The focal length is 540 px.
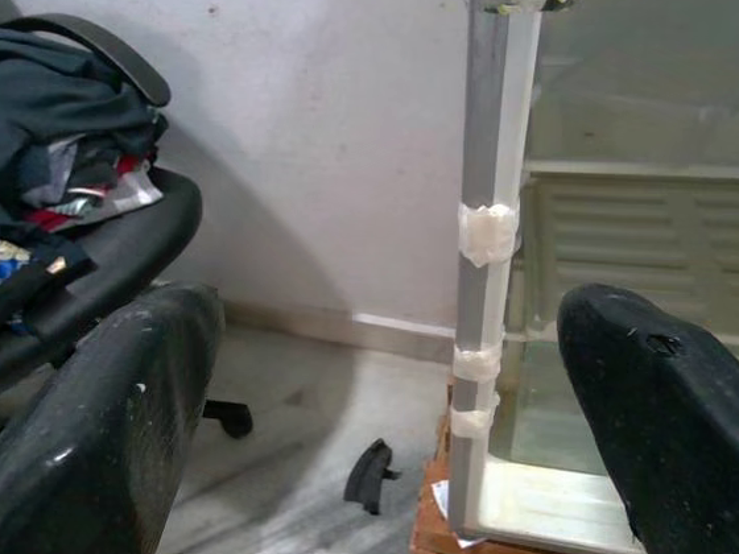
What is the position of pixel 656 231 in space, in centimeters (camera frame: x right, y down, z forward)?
(27.5, -4.4, 52.1)

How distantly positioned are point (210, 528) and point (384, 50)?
778 millimetres

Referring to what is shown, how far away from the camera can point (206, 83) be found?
0.85 meters

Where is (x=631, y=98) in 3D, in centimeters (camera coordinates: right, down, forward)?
(20.5, -14.0, 42.4)

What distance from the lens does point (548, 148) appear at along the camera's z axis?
392 mm

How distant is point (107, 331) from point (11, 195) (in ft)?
2.29

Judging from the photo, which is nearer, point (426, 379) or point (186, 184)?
point (186, 184)

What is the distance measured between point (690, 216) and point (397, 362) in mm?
646

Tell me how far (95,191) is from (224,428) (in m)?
0.49

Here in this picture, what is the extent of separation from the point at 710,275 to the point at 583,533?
0.30 metres

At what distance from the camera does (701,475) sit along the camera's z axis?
0.210 feet

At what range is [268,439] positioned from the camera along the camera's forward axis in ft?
3.16

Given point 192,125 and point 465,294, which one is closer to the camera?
point 465,294

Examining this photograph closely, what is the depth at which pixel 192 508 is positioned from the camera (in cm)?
88.3

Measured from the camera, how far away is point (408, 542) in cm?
81.8

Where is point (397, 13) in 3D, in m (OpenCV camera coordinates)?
(0.036, -0.343, 0.699)

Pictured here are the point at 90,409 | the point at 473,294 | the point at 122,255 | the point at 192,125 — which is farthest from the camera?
the point at 192,125

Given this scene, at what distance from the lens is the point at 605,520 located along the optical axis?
579mm

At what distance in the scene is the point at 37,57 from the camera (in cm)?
69.6

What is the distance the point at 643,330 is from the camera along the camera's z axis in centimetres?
7.8

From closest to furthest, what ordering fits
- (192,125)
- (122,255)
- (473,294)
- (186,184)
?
(473,294) < (122,255) < (186,184) < (192,125)

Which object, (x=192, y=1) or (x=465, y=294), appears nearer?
(x=465, y=294)

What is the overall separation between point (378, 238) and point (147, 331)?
2.815ft
